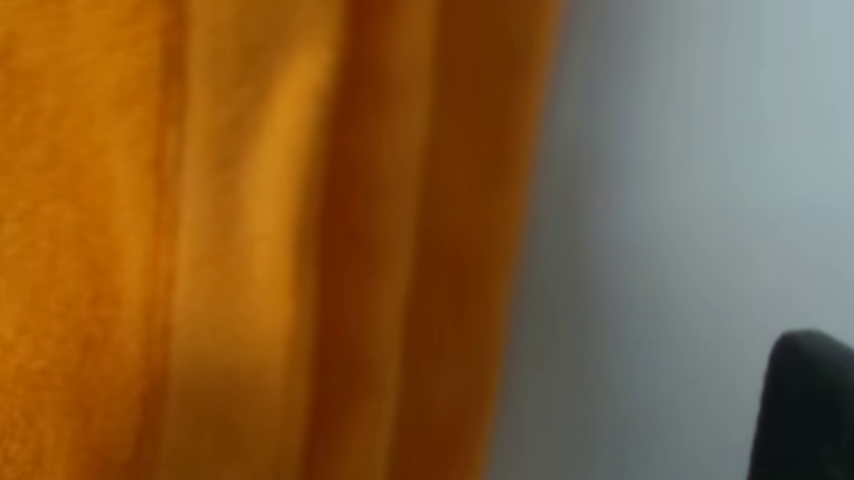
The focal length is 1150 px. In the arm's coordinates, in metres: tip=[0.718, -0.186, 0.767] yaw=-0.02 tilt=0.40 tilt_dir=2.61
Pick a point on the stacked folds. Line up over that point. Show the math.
Stacked folds: at (288, 95)
Where the gripper would land: (323, 325)
Error right in the image ≈ -0.006 m
Error up in the image ≈ 0.026 m
Image right, in the arm's axes = (cos(yaw), sin(yaw)) = (cos(-0.02), sin(-0.02)) = (1.000, -0.020)
Image up, in the arm's axes = (-sin(yaw), cos(yaw)) = (0.020, 1.000)
Move = error right · image right + error up · image up = -0.006 · (1.000, -0.020) + 0.026 · (0.020, 1.000) = (-0.005, 0.026) m
Goal = tip + move = (0.718, -0.186) + (-0.005, 0.026) = (0.713, -0.160) m
Distance to move = √((-0.005)² + 0.026²) = 0.026 m
Lined up to begin with (within 0.02 m)? 0.026 ≥ 0.02, so no
